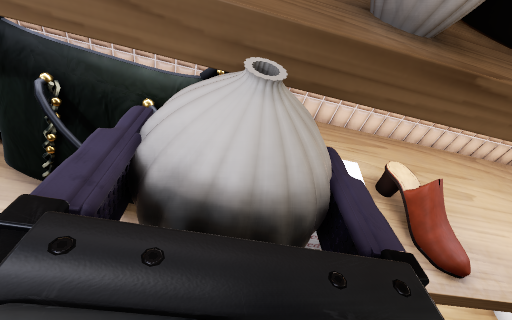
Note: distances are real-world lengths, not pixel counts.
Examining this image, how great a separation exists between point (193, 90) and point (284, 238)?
67 millimetres

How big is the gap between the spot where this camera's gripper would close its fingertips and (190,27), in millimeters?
84

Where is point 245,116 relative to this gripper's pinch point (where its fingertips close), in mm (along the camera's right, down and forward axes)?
(8, -9, -61)

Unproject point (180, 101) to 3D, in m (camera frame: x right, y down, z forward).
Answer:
(-0.029, -0.023, 0.105)

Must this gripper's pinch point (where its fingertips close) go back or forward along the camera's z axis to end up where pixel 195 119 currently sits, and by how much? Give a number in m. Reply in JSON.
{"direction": "back", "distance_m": 0.058}

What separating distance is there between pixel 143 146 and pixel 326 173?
0.074 m

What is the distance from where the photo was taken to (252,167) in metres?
0.090

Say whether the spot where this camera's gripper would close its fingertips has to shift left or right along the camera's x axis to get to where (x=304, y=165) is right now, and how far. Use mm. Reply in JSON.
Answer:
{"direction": "right", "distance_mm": 29}

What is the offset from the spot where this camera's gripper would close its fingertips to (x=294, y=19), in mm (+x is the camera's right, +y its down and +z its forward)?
(35, -80, 12)

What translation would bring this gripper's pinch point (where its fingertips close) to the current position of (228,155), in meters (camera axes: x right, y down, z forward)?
(0.002, 0.005, -0.063)

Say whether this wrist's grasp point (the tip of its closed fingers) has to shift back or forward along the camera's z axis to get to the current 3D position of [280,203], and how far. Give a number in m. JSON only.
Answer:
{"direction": "back", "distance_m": 0.059}

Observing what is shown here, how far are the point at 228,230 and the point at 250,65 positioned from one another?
58mm

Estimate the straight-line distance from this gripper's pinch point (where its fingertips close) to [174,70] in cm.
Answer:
60.9

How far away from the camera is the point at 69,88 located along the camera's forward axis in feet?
1.143

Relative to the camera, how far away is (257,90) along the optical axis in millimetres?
94

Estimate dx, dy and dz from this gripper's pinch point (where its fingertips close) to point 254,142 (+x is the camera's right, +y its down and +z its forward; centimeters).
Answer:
(1.1, 0.0, -6.2)

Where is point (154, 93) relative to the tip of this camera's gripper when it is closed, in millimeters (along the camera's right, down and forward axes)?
(-123, -82, 202)

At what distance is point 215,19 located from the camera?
16.5 centimetres

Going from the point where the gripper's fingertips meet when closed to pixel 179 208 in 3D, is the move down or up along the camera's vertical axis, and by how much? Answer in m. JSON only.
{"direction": "down", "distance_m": 0.023}

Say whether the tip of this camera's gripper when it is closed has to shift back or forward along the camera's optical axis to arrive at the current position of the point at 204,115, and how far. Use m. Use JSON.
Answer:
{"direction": "back", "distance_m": 0.059}
